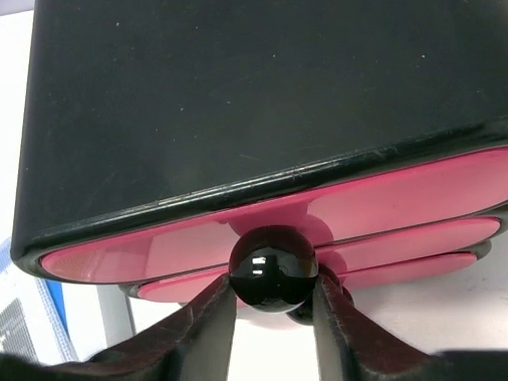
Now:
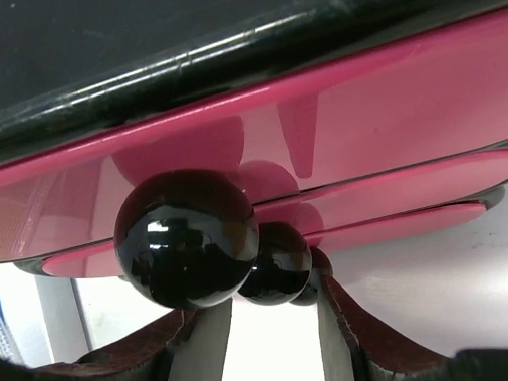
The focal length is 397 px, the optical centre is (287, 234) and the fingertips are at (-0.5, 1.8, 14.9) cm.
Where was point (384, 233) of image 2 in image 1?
[397, 274]
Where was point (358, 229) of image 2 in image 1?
[378, 270]
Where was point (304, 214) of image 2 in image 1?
[336, 259]
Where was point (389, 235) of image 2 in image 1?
[400, 276]
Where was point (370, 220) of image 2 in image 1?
[388, 263]
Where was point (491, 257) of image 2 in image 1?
[483, 298]
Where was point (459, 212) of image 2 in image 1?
[454, 260]
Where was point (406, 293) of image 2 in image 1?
[413, 325]
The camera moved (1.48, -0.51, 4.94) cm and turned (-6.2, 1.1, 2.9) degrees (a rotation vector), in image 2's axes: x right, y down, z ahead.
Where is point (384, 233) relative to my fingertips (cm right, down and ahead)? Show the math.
Same point in image 1: (397, 274)
Lens distortion: small
Without the rotation = (397, 274) rotated by (6.2, -1.1, -2.9) degrees = (389, 225)
Disparity in y = 225 - 233 = -8 px, too small to triangulate
Estimated depth ≈ 18.2 cm
Right of the camera = (x - centre x) × depth / focal length = (384 - 287) × 18.2 / 397 = 4.4 cm
Down from the camera = (y - centre y) × depth / focal length = (233 - 234) × 18.2 / 397 = 0.0 cm
Offset = (right, down, depth) - fingertips = (4.4, 0.0, 18.2) - (-0.5, 1.8, 14.9) = (4.9, -1.8, 3.3) cm
Between the fingers? no
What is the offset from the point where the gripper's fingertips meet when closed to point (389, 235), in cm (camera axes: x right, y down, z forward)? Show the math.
Same point in image 1: (400, 276)
Lens distortion: small
Without the rotation = (400, 276) rotated by (6.2, -1.1, -2.9) degrees = (392, 227)
Disparity in y = 227 - 235 = -8 px, too small to triangulate
Estimated depth ≈ 19.0 cm
Right of the camera = (x - centre x) × depth / focal length = (389 - 287) × 19.0 / 397 = 4.9 cm
Down from the camera = (y - centre y) × depth / focal length = (235 - 234) × 19.0 / 397 = 0.0 cm
Offset = (right, down, depth) - fingertips = (4.9, 0.0, 19.0) - (-0.5, 1.8, 14.9) = (5.4, -1.8, 4.1) cm
Between the fingers? no
